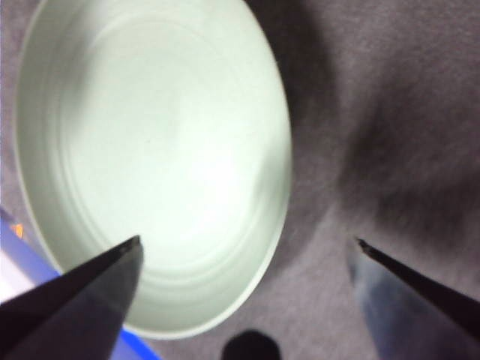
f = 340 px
| Camera frame vertical offset sign from the tool axis for the plate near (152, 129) | Up. |
| required lateral move for the plate | Left. |
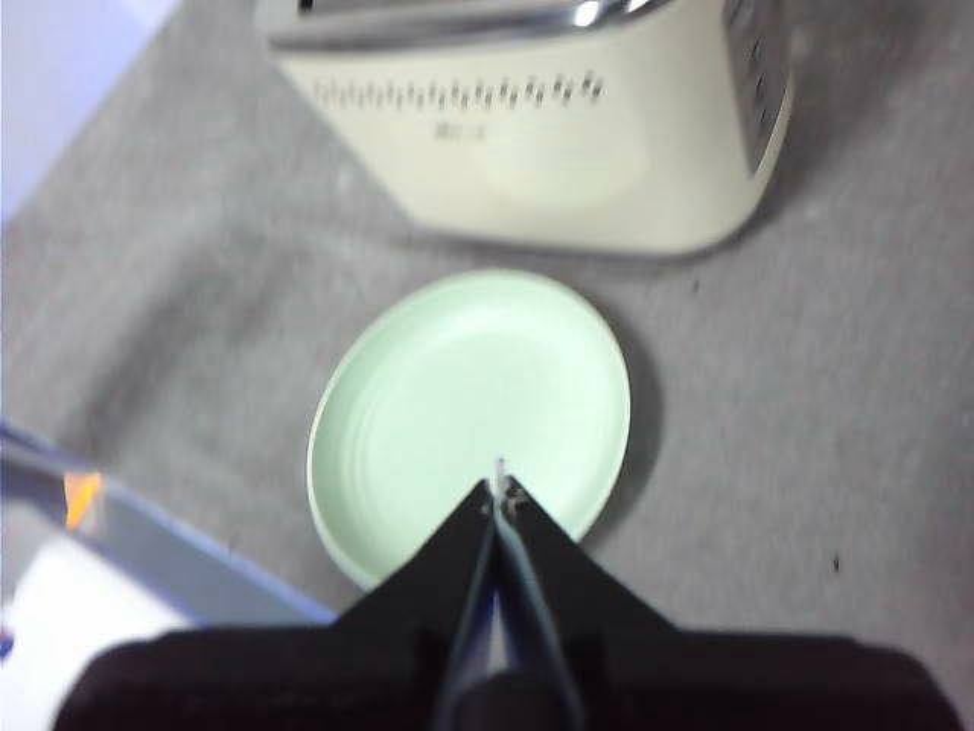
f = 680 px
| Camera frame vertical offset sign from the tool axis for the toaster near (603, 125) | Up. |
| required lateral move for the toaster | Right. |
